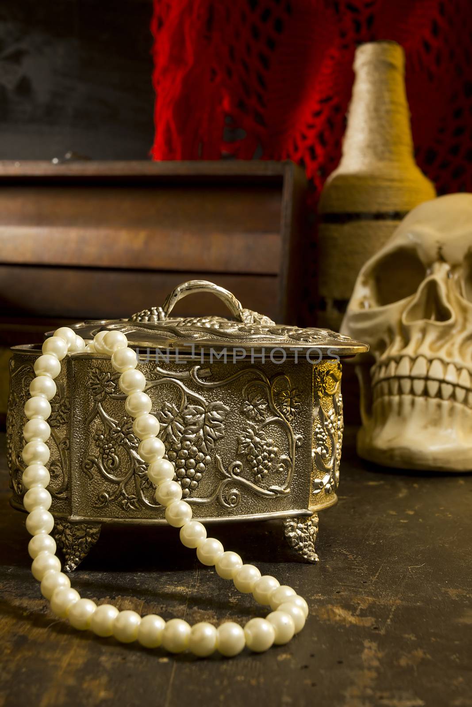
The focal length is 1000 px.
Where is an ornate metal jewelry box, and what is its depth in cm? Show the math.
Pixel: (205, 416)
Edge pixels: (10, 445), (341, 405)
Size in pixels = √((341 − 10)² + (445 − 405)²) = 333 px
Real size ≈ 12.3 cm
Depth = focal length × real size / size in pixels = 1000 × 12.3 / 333 = 36.9 cm
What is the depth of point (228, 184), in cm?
67.1
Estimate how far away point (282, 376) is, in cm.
37.4
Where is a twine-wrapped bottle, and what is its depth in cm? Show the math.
Pixel: (366, 177)
Edge pixels: (335, 330), (396, 44)
Size in pixels = √((396 − 335)² + (330 − 44)²) = 292 px
Real size ≈ 20.3 cm
Depth = focal length × real size / size in pixels = 1000 × 20.3 / 292 = 69.5 cm
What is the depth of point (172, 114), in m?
0.728
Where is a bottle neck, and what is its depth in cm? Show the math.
Pixel: (377, 112)
Edge pixels: (374, 170), (383, 42)
Size in pixels = √((383 − 374)² + (170 − 42)²) = 128 px
Real size ≈ 9.0 cm
Depth = focal length × real size / size in pixels = 1000 × 9.0 / 128 = 70.3 cm
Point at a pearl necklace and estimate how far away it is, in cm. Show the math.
Pixel: (174, 516)
Edge pixels: (36, 360), (228, 655)
Size in pixels = √((228 − 36)² + (655 − 360)²) = 352 px
Real size ≈ 12.1 cm
Depth = focal length × real size / size in pixels = 1000 × 12.1 / 352 = 34.4 cm
